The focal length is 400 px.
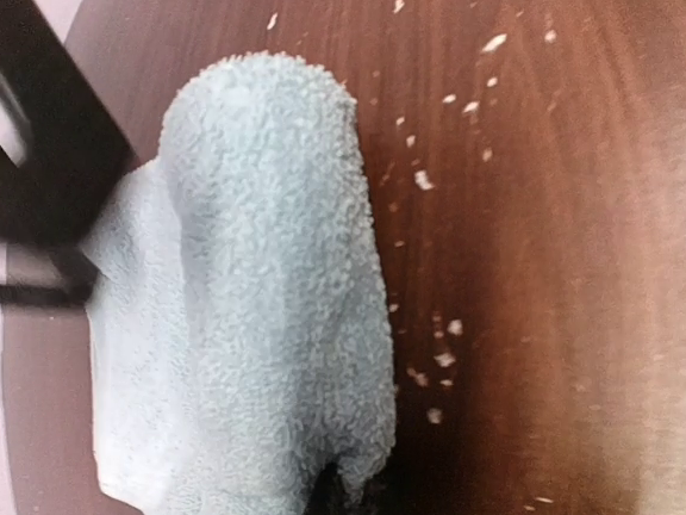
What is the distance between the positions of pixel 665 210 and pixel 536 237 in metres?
0.03

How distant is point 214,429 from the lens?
0.258 ft

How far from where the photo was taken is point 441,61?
10.9 centimetres

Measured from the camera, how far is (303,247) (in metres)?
0.08

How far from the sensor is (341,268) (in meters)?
0.08

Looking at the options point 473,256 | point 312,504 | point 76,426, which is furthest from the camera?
point 76,426

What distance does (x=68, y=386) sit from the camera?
22.9 cm

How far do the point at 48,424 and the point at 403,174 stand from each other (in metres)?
0.34

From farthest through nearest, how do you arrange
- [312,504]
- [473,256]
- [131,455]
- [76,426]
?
[76,426]
[131,455]
[473,256]
[312,504]

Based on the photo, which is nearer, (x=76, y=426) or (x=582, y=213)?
(x=582, y=213)

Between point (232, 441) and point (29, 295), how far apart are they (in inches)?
3.46

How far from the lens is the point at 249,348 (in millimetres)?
75

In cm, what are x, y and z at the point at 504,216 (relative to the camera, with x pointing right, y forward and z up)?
(4.0, 9.3, 1.0)

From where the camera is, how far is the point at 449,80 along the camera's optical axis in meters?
0.11

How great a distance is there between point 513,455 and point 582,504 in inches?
0.87

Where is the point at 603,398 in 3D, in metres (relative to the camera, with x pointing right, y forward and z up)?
(0.058, 0.073, -0.031)

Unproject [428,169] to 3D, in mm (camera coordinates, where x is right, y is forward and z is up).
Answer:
(23, 106, 24)

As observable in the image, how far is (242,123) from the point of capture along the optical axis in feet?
0.23

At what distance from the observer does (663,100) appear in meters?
0.07

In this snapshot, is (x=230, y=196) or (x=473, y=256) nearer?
(x=230, y=196)

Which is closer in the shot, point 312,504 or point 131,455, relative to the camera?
point 312,504

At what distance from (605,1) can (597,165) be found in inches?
2.11

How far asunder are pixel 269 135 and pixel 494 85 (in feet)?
0.22
